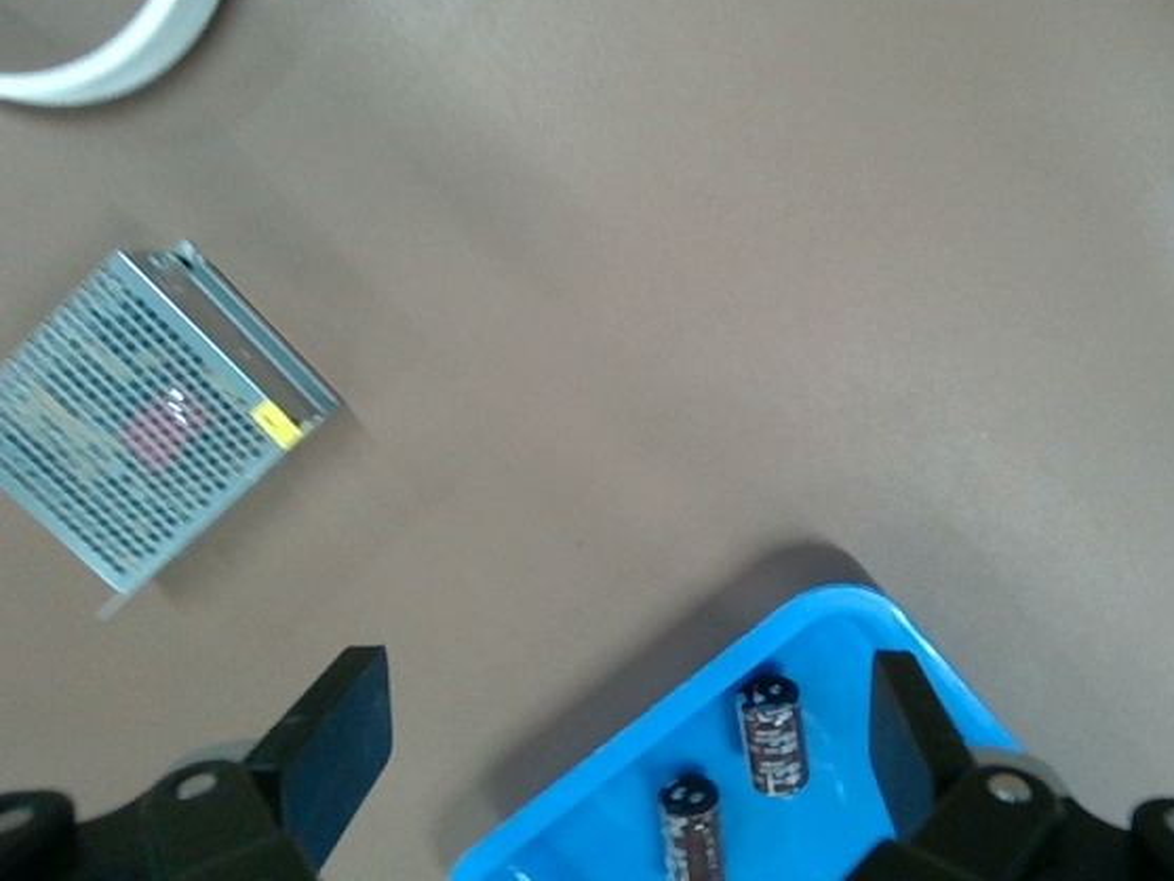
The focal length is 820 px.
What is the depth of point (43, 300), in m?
0.357
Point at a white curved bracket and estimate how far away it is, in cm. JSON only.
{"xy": [180, 7], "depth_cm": 31.9}
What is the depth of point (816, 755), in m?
0.403
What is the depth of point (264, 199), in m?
0.351
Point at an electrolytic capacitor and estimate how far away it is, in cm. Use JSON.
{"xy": [770, 700], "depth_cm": 37.4}
